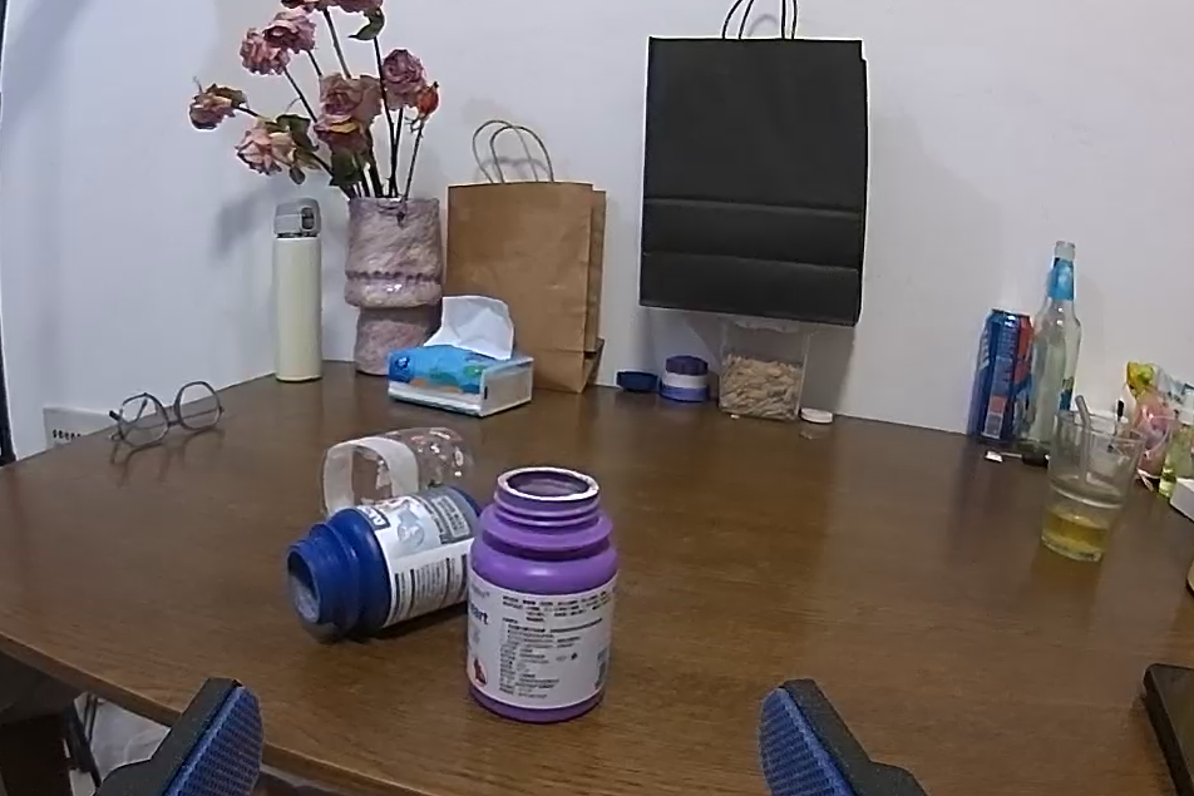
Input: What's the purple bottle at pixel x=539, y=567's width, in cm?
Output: Best guess: 6.0 cm.
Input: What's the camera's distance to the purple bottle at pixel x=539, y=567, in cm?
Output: Close to 30.6 cm.
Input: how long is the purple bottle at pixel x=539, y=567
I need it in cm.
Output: Maybe 11.0 cm.
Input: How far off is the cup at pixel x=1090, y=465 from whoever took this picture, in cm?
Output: Maybe 48.5 cm.
